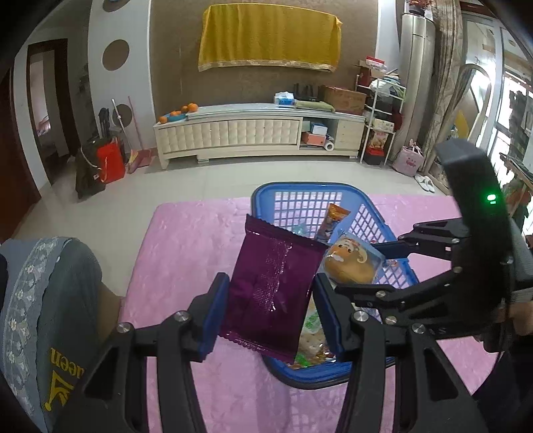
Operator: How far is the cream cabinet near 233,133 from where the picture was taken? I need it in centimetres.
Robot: 138.7 centimetres
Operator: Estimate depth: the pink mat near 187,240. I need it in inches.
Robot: 14.7 inches
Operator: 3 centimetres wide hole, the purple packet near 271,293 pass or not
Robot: no
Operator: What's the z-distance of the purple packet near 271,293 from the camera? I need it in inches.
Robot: 4.2 inches
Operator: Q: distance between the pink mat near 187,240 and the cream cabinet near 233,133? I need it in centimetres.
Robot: 123.0 centimetres
